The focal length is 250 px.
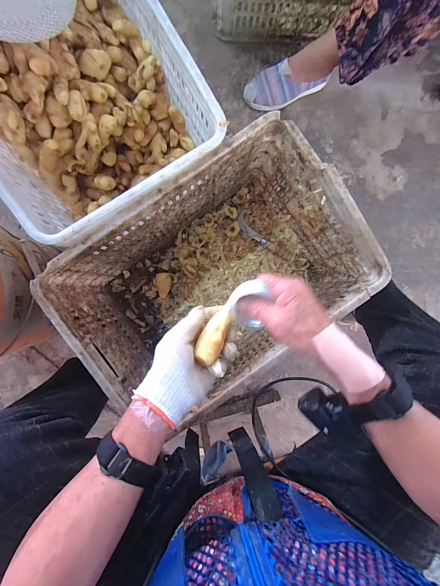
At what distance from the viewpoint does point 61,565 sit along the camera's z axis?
0.707 feet

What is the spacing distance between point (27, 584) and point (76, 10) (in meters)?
0.789

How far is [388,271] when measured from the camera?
43.5cm

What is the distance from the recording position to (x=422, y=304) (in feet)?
2.470

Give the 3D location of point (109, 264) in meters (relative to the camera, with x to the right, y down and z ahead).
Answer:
(-0.242, -0.062, 0.557)

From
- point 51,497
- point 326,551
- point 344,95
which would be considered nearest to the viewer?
point 326,551

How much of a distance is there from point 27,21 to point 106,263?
0.383 m

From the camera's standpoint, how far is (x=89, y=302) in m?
0.538

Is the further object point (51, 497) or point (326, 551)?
point (51, 497)

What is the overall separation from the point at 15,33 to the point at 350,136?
748 millimetres

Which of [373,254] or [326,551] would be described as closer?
[326,551]

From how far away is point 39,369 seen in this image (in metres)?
0.693

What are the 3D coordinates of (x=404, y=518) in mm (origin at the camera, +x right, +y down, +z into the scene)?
(211, 260, 291)

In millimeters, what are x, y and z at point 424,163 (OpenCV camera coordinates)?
(588, -371, 728)

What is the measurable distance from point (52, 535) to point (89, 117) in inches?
24.15

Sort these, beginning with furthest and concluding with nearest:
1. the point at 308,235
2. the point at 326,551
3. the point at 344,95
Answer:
the point at 344,95 → the point at 308,235 → the point at 326,551

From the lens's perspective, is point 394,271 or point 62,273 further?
point 394,271

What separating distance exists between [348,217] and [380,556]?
0.432 metres

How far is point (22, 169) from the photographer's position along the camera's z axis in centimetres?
50.6

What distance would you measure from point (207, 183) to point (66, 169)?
0.310m

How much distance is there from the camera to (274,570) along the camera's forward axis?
200mm

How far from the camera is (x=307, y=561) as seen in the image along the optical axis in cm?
21.1

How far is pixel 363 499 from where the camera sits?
0.321m
